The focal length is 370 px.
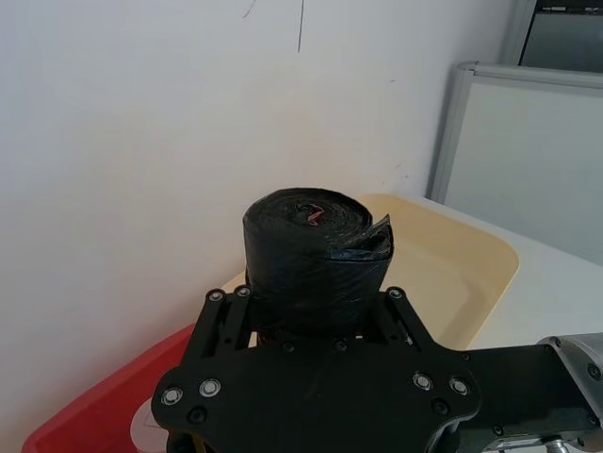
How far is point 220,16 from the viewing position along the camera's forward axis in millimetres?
340

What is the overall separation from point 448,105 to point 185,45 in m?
0.638

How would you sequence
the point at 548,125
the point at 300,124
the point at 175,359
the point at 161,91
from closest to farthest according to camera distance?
the point at 161,91, the point at 175,359, the point at 300,124, the point at 548,125

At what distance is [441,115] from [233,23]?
57.2 centimetres

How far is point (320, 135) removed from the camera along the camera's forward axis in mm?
518

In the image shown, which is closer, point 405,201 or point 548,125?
point 405,201

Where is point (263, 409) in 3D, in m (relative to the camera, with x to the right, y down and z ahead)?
(-0.010, 0.046, 0.095)

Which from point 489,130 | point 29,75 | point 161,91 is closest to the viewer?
point 29,75

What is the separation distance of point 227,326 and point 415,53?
630mm

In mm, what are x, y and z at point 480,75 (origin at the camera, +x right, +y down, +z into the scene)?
(351, -305, 728)

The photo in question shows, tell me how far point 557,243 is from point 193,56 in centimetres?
79.6

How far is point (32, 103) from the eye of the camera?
0.263m

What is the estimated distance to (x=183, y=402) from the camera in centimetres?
9.7

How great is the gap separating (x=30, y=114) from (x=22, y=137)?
18 mm

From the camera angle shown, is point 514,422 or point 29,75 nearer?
point 514,422

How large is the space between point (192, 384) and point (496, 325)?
1.577ft

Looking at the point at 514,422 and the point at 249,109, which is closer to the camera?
the point at 514,422

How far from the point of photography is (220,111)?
383mm

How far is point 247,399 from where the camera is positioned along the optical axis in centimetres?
9.8

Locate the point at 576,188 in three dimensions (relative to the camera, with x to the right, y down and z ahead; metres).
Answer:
(0.529, -0.082, 0.710)

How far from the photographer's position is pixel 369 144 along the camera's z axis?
2.044 ft

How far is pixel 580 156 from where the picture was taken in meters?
0.684

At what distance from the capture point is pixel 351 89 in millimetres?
528
